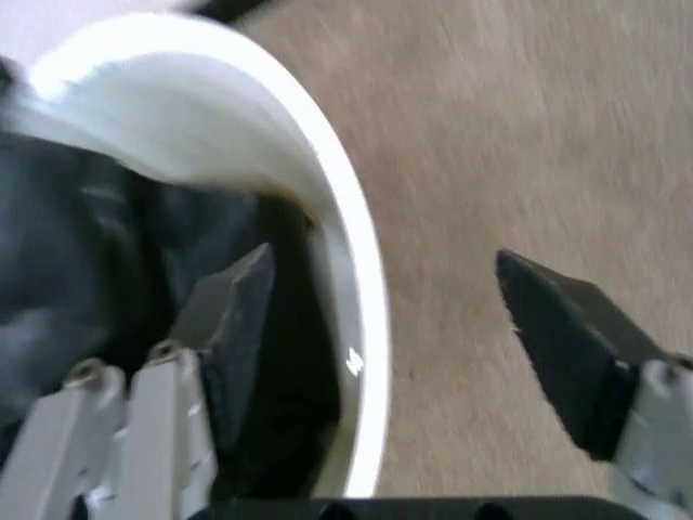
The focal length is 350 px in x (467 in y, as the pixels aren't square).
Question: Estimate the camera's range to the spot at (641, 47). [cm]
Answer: Approximately 39.1 cm

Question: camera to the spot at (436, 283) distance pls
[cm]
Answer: Approximately 40.7 cm

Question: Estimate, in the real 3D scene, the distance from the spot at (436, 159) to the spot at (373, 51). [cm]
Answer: Approximately 13.6 cm

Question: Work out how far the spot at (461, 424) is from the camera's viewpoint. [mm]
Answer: Approximately 388 mm

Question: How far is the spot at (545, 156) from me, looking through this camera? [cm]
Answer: Approximately 39.7 cm

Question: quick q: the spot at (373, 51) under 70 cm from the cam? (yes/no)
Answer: Yes

